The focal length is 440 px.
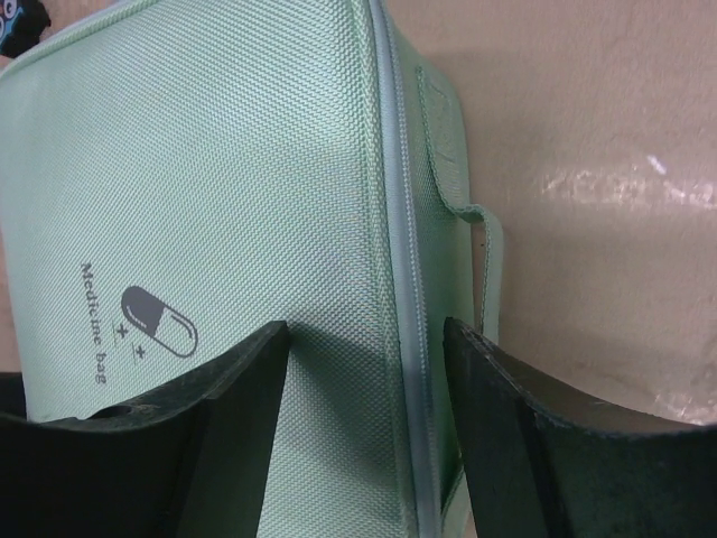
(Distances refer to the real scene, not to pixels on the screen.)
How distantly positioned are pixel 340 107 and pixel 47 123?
147 mm

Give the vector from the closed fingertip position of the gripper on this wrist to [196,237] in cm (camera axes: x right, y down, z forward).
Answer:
(-6.0, -3.2, 0.8)

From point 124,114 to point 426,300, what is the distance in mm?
134

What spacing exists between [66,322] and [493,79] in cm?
22.4

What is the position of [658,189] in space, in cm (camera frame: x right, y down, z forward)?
(11.6, -3.4, 17.4)

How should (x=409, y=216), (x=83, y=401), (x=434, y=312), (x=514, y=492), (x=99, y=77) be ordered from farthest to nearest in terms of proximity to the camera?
(x=83, y=401) → (x=99, y=77) → (x=434, y=312) → (x=409, y=216) → (x=514, y=492)

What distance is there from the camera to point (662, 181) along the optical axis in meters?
0.174

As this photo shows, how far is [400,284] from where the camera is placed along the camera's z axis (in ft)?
0.421

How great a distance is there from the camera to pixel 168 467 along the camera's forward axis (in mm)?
62

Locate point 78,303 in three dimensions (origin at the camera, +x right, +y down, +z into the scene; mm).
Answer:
(-127, 12, 192)

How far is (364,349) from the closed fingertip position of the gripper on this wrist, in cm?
1.8

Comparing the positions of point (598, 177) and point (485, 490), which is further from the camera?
point (598, 177)

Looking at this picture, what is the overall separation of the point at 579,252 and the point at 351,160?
0.116 metres

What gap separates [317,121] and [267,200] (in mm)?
30

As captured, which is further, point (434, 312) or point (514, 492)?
point (434, 312)

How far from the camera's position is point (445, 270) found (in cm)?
16.3

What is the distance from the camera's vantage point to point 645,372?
0.595 feet

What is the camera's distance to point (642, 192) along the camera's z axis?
6.96 inches

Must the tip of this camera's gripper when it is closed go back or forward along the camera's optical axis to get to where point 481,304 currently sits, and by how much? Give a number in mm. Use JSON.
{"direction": "forward", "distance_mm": 56}

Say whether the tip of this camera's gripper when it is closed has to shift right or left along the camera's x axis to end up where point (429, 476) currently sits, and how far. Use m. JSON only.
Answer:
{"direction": "right", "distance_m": 0.020}

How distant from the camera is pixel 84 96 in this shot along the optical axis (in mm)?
177

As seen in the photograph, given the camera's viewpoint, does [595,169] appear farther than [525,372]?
Yes

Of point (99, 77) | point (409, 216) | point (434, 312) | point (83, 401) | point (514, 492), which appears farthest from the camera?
point (83, 401)

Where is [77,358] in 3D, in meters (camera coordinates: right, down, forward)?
(-0.132, 0.037, 0.198)

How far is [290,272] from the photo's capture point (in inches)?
5.56

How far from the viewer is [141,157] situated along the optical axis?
16.5 centimetres

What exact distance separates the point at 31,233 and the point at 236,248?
124 millimetres
